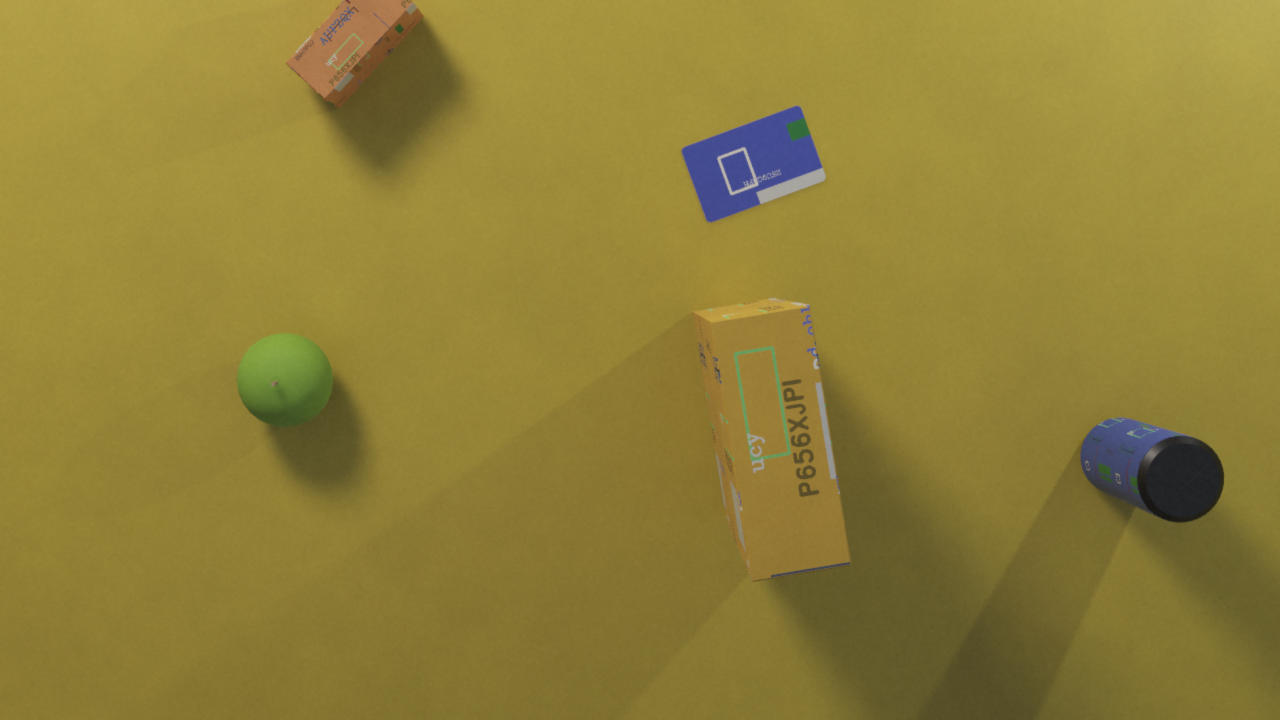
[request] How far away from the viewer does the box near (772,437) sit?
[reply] 36.3 inches
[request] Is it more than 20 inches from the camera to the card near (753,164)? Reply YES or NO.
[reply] YES
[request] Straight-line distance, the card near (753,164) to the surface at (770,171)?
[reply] 0.5 inches
